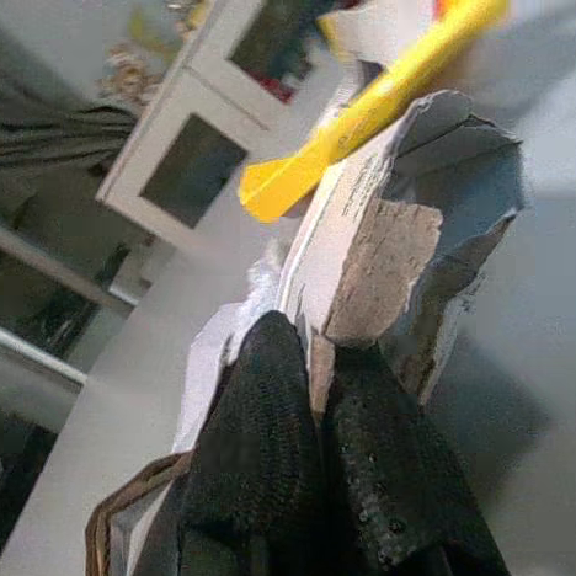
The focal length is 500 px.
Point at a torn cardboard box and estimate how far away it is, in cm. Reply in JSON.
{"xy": [405, 220], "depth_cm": 6.7}
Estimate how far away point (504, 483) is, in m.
0.097
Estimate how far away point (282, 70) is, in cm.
101.2
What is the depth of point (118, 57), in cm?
121.4
